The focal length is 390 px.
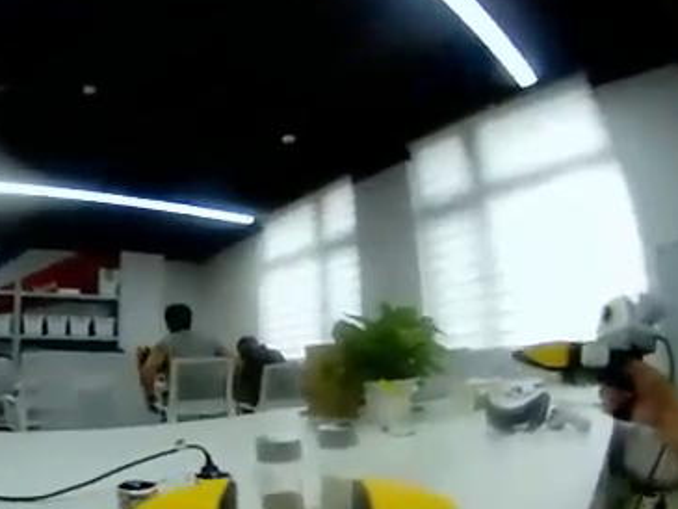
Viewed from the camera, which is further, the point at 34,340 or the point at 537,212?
the point at 34,340

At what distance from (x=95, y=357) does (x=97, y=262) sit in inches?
158.55

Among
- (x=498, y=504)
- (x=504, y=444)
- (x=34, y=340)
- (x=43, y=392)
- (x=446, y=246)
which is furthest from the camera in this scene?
(x=34, y=340)

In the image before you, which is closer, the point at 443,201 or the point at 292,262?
the point at 443,201

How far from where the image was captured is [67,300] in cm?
414.3

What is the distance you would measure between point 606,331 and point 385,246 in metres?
3.000

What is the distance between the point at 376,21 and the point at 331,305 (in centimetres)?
259.8

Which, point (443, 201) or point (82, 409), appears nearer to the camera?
point (82, 409)

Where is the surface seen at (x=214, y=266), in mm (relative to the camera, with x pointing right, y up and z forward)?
(-1841, -155, 5575)

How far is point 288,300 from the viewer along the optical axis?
4.286 metres

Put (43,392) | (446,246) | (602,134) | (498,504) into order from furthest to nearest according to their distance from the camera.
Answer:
1. (446,246)
2. (602,134)
3. (43,392)
4. (498,504)

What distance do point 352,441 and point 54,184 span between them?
4240 mm

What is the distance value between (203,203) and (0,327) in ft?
10.023

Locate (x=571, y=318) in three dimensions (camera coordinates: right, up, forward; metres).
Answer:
(1.508, -0.352, 2.164)

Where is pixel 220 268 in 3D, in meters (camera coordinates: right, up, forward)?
(-1.713, -0.180, 5.447)

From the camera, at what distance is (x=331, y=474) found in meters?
0.452

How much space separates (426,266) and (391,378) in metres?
1.987

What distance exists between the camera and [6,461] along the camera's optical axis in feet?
1.588

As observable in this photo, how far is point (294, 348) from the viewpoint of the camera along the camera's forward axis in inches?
161.82

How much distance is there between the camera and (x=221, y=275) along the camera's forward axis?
5396 mm

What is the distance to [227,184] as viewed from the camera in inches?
162.28

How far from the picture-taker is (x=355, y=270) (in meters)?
3.634

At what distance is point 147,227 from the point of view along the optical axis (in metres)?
4.920
